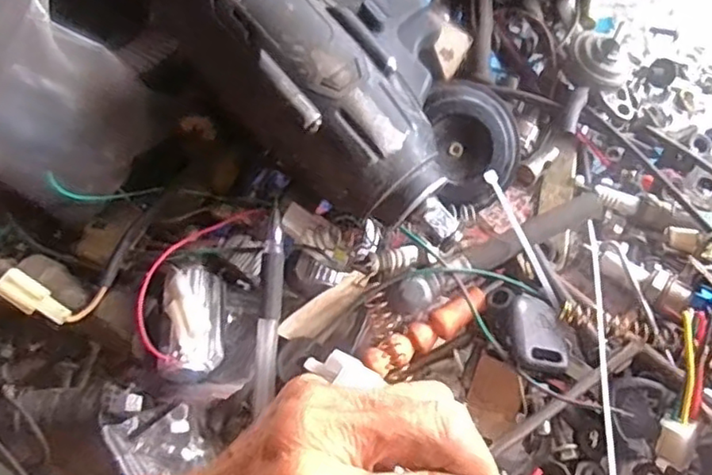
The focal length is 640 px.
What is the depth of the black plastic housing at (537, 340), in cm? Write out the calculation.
Edge pixels: (537, 297), (538, 375)
True size ≈ 3.5 cm
Apparent size = sqrt((538 - 537)^2 + (375 - 297)^2) = 78 px
Distance = focal length * true size / apparent size = 640 * 3.5 / 78 = 28.7 cm
